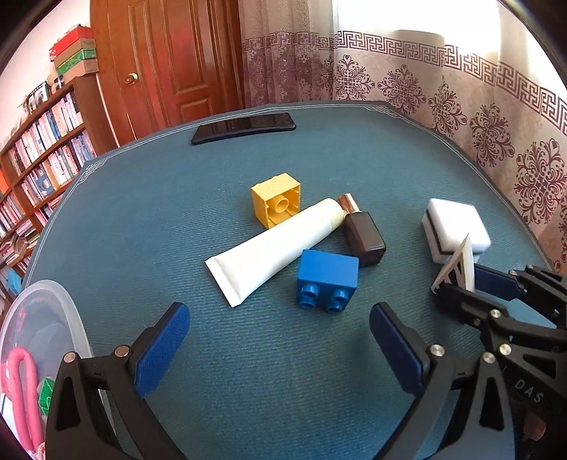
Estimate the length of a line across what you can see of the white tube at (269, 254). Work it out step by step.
True size ≈ 10.0 cm
Endpoints: (218, 285), (343, 210)
Apparent size = √((343 - 218)² + (285 - 210)²) = 146 px
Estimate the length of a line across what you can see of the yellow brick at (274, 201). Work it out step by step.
True size ≈ 3.8 cm
Endpoints: (254, 210), (299, 190)
Apparent size = √((299 - 254)² + (210 - 190)²) = 49 px
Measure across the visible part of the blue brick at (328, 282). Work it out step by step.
True size ≈ 3.1 cm
Endpoints: (297, 278), (356, 286)
Apparent size = √((356 - 297)² + (286 - 278)²) = 60 px
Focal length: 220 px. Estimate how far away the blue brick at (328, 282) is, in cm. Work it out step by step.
Depth = focal length · true size / apparent size = 220 · 3.1 / 60 = 11.4 cm
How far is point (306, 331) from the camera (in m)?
0.119
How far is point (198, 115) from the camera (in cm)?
97.7
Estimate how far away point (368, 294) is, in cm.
12.9
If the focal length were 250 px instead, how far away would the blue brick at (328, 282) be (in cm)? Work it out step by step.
Depth = focal length · true size / apparent size = 250 · 3.1 / 60 = 12.9 cm
